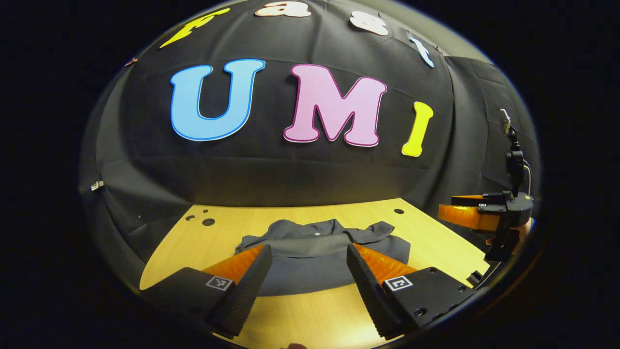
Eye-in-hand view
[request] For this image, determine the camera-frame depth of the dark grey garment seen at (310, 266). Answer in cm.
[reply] Approx. 32.1 centimeters
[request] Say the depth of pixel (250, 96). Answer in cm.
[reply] Approx. 38.8 centimeters
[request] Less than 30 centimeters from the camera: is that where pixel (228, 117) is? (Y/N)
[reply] N
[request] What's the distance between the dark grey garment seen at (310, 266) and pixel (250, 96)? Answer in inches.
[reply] Approx. 22.2 inches
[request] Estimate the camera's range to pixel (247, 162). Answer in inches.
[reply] Approx. 20.0 inches
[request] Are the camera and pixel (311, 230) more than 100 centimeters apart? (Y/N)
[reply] N
